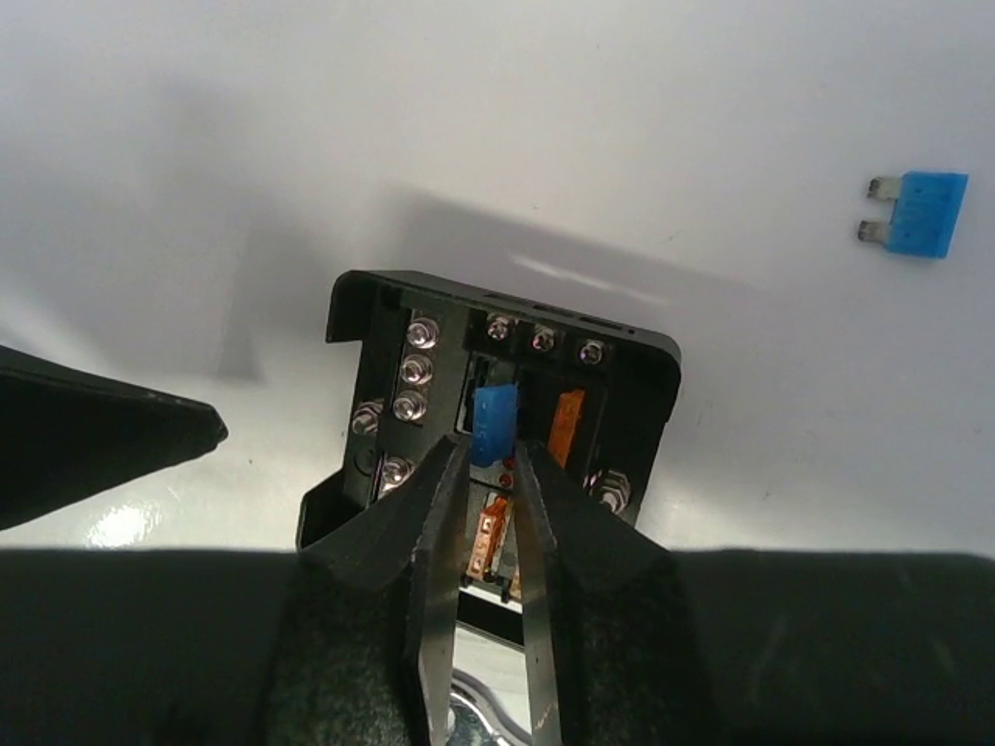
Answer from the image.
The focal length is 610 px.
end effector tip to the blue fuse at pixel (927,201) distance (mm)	119
